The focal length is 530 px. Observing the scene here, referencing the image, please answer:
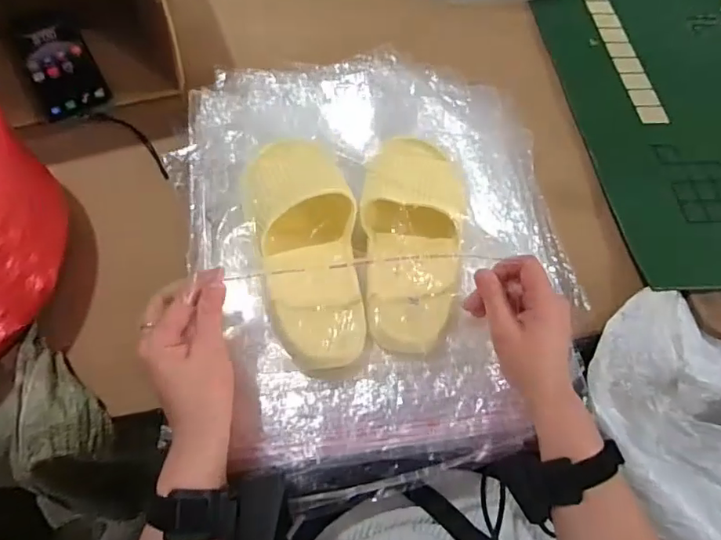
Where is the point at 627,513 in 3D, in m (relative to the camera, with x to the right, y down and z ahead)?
(0.213, 0.195, 0.407)

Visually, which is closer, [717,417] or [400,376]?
[400,376]

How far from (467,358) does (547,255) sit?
0.154 m

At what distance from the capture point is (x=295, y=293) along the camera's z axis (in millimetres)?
477

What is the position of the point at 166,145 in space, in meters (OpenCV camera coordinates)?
(-0.229, -0.148, 0.640)

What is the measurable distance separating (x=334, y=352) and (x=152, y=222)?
39.9 cm

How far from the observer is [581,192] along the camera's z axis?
2.006ft

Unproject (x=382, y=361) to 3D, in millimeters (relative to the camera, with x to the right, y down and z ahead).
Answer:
(20, 84, 481)

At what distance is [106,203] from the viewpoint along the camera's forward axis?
685 mm

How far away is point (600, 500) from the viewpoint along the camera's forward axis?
1.368 ft

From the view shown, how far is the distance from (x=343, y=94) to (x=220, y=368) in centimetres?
36.4

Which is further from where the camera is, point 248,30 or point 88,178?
point 248,30

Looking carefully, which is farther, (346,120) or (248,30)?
(248,30)

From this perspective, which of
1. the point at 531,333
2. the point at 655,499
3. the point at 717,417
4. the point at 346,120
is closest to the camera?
the point at 531,333

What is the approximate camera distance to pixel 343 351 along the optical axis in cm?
45.6

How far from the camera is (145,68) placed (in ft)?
2.095

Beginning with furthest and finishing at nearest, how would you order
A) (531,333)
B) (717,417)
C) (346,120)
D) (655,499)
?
(717,417) → (346,120) → (655,499) → (531,333)

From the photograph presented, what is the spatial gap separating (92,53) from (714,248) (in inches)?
30.38

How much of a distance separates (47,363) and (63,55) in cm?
38.4

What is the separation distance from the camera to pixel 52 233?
542mm

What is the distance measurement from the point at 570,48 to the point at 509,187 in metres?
0.322

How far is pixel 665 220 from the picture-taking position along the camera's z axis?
1.992 ft

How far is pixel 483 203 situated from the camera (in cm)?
57.5
